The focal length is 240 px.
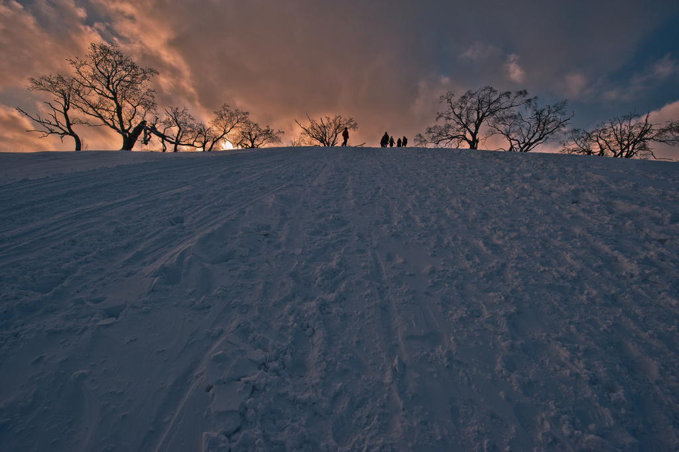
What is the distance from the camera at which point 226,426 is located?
6.34 ft

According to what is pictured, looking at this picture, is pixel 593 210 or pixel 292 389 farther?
pixel 593 210

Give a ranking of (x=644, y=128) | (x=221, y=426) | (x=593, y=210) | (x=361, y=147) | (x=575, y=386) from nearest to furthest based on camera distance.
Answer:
(x=221, y=426), (x=575, y=386), (x=593, y=210), (x=361, y=147), (x=644, y=128)

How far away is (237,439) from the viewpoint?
6.17 ft

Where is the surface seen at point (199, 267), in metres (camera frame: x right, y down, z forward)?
(-2.04, 0.60, 3.50)

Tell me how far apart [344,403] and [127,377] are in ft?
6.58

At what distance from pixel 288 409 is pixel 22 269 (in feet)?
13.3

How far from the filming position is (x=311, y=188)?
7352 mm

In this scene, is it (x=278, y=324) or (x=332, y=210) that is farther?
(x=332, y=210)

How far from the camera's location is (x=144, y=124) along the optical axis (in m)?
21.2

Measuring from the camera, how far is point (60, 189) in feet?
19.3

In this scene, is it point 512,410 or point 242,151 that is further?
point 242,151

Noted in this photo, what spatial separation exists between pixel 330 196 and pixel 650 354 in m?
5.98

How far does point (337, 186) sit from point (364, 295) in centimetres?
489

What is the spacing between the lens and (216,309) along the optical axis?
9.70 ft

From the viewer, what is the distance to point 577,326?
293 centimetres

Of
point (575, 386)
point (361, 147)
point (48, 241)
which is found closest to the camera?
point (575, 386)

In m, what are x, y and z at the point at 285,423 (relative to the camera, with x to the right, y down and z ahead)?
(-0.46, 1.67, 2.03)

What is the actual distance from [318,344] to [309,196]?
457 cm

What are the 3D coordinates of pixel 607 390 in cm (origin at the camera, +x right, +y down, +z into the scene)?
(261, 160, 233)

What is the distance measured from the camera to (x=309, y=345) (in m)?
2.72

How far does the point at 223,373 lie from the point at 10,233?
484 cm

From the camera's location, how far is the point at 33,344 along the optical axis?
234cm
